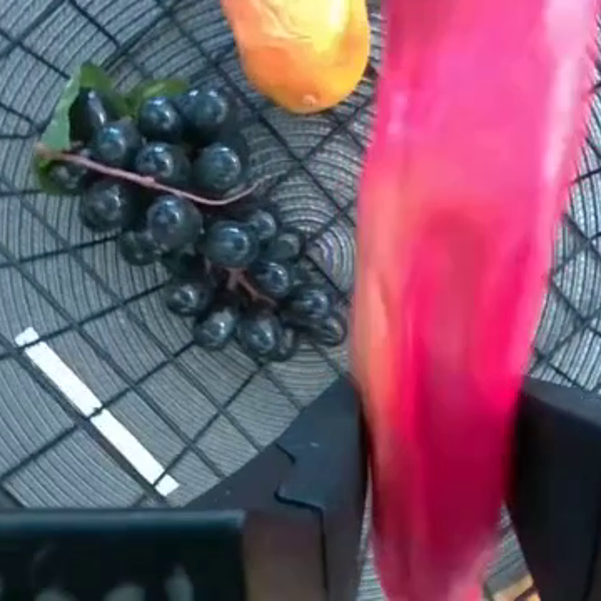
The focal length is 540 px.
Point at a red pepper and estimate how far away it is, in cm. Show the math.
Location: (468, 251)
Edges: (356, 280), (541, 307)
Apparent size = sqrt((541 - 356)^2 + (307 - 280)^2) = 187 px
Real size ≈ 2.9 cm
Depth = focal length * real size / apparent size = 540 * 2.9 / 187 = 8.4 cm
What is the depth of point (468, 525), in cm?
9.0
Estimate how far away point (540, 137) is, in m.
0.073
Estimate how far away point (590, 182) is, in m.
0.251
